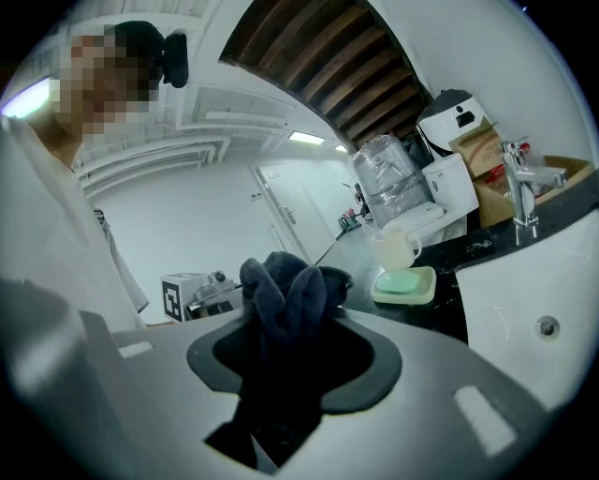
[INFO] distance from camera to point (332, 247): 2.93 m
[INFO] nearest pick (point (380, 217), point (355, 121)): Point (380, 217)
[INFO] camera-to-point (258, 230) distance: 2.01 m
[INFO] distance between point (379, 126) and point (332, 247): 2.30 m
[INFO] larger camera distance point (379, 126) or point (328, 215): Point (328, 215)
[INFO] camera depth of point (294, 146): 3.15 m
